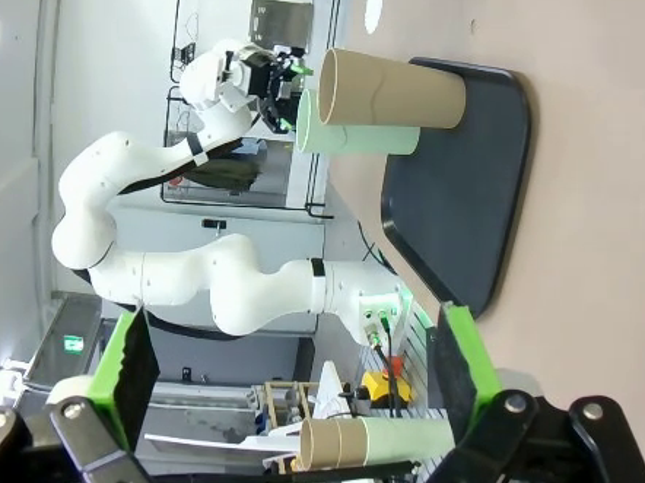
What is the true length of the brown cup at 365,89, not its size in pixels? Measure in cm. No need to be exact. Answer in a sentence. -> In real life, the brown cup at 365,89 is about 17 centimeters long.
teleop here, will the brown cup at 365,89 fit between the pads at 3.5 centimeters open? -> No.
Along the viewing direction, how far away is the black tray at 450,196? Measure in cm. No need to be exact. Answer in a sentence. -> The camera is separated from the black tray at 450,196 by 60 centimeters.
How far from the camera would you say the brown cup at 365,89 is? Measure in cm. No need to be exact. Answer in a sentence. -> The estimated depth of the brown cup at 365,89 from the camera is 55 centimeters.
